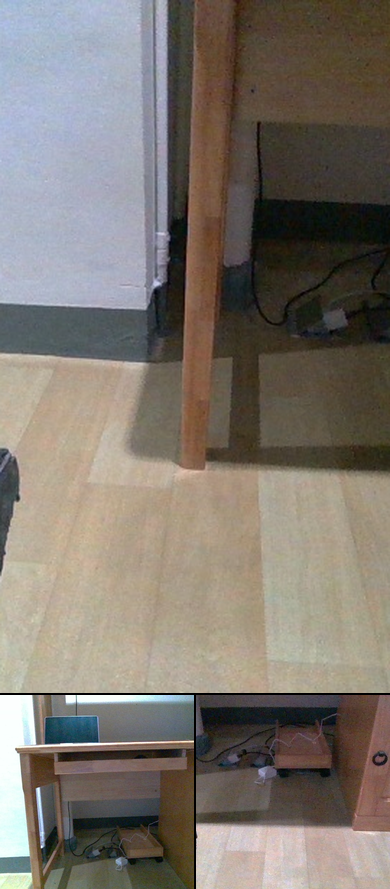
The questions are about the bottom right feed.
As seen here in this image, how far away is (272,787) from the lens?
109.2cm

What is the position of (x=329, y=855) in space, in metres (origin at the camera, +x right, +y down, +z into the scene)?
(0.112, 0.193, 0.805)

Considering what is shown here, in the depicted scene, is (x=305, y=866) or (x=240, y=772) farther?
(x=240, y=772)

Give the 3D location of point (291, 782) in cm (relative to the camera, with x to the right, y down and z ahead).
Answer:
(-0.5, -4.2, 112.2)

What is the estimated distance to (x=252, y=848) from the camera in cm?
81.9

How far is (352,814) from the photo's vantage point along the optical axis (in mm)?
901

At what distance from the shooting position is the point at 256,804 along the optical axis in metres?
1.00

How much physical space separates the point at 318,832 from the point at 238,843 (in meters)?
0.27

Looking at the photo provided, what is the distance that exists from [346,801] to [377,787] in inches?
8.26

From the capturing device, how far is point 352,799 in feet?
2.96

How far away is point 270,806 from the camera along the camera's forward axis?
0.99 meters

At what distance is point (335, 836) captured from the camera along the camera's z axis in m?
0.87

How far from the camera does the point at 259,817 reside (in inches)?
36.94

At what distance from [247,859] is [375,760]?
18.93 inches

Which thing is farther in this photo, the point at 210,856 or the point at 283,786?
the point at 283,786

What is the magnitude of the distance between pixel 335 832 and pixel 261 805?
11.88 inches

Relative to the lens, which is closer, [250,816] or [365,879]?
[365,879]

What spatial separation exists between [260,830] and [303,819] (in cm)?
16.1

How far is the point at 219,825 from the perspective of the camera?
0.90 meters

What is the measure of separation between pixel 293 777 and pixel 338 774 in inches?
7.84

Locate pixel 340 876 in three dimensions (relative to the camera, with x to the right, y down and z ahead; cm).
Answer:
(13.2, 23.7, 74.3)
